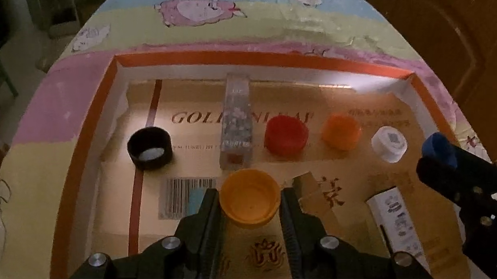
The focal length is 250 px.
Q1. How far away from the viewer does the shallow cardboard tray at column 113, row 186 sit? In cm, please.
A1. Roughly 14.1 cm.

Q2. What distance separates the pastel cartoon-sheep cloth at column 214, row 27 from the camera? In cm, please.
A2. Somewhere near 28.1 cm.

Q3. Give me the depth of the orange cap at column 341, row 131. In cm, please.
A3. 17.7 cm or so.

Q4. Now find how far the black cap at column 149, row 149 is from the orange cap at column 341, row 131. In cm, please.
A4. About 13.8 cm apart.

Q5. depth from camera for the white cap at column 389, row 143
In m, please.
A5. It's 0.172 m away.

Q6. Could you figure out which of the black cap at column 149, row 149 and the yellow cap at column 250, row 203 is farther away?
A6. The black cap is deeper.

